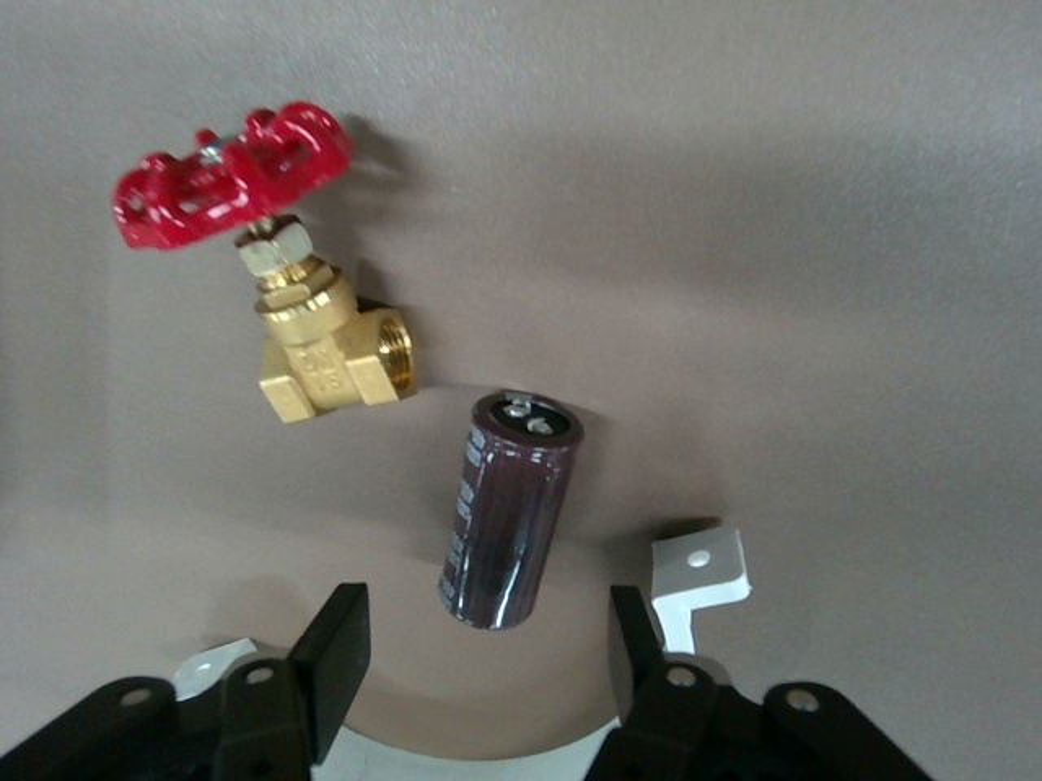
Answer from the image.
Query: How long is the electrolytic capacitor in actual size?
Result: It measures roughly 6.7 centimetres.
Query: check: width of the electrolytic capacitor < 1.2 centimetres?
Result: No.
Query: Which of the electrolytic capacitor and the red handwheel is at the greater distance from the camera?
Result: The electrolytic capacitor is further away.
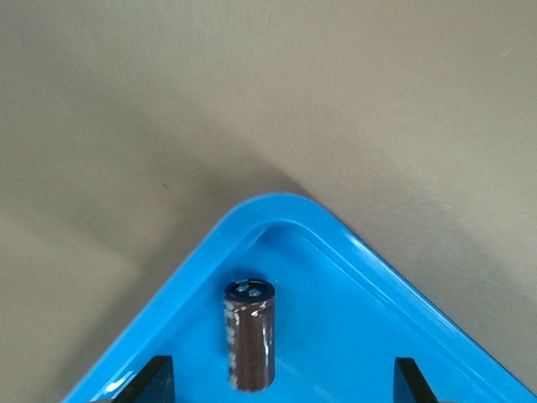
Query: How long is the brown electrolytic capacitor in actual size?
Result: It measures roughly 6.5 centimetres.
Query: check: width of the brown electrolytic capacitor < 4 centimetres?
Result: Yes.
